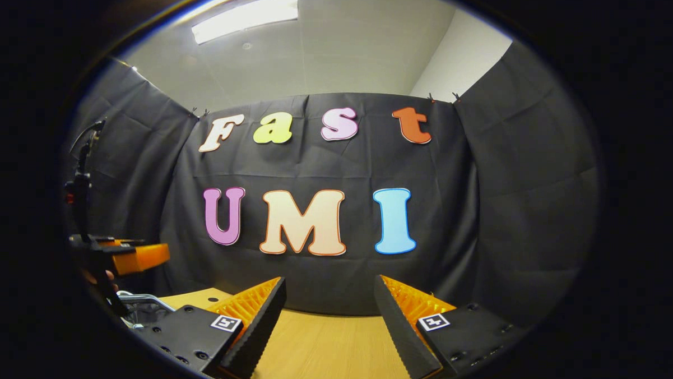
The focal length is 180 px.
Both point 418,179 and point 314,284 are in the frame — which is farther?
point 418,179

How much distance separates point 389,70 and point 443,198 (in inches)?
77.08

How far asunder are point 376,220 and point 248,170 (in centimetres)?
65.8

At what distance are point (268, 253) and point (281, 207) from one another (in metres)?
0.233

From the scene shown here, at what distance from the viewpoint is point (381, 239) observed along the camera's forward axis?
686 mm

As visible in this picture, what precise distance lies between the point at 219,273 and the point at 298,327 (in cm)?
46.9

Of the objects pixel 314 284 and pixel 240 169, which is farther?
pixel 240 169

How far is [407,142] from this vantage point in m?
0.841

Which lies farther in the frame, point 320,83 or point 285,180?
point 320,83

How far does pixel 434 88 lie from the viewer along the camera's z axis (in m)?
1.400

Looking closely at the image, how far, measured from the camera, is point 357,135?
868 millimetres

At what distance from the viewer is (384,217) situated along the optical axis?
72.0 centimetres

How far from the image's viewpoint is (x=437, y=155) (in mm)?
809

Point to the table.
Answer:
(320, 345)

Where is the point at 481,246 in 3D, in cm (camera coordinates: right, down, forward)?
(73.6, 31.1, 64.1)

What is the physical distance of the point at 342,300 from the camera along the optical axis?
60.2 cm

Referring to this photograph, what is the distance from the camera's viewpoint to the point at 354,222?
717 millimetres

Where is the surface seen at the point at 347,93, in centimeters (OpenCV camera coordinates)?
(6.9, -67.7, 97.1)
